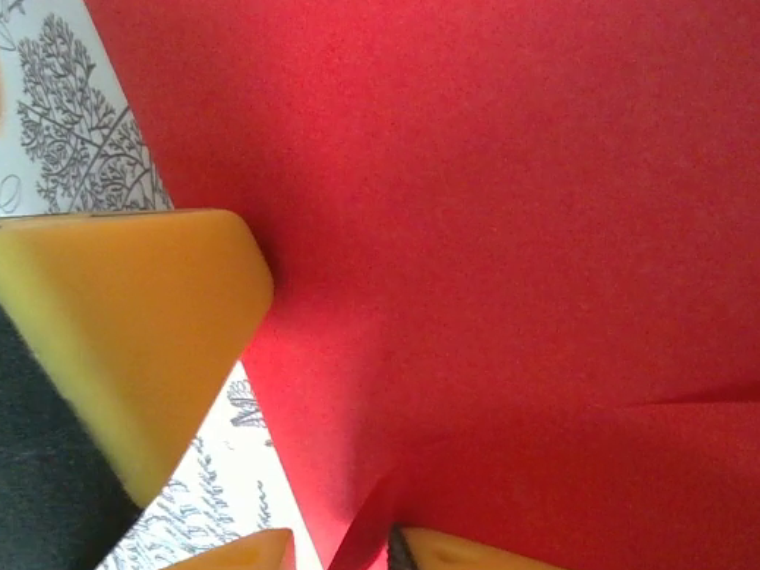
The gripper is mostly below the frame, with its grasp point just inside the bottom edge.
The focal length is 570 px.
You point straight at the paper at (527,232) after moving 1.9 cm to the right and 5.6 cm up.
